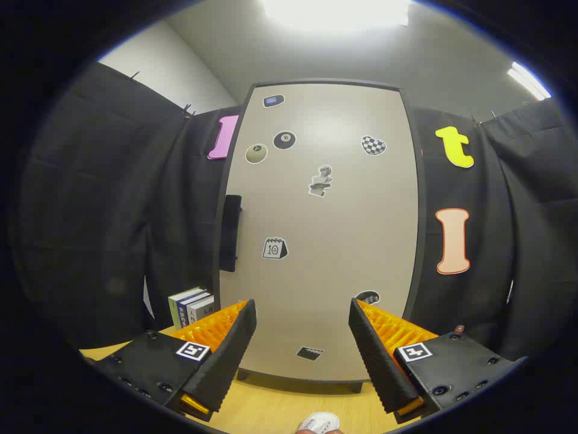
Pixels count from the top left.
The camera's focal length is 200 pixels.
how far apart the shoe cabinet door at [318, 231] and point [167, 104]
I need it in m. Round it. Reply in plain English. The estimated distance from point [167, 104] to the shoe cabinet door at [318, 231] is 1.44 m.
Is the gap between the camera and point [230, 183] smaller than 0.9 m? Yes.
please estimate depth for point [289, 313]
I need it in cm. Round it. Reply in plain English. Point [289, 313] sits 32 cm from the camera.
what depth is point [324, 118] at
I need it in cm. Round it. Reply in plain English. In camera coordinates, point [324, 118] has a depth of 34 cm.
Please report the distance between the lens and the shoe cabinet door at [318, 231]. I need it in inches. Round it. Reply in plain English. The shoe cabinet door at [318, 231] is at a depth of 13 in.
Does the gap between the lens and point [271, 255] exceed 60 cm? No.
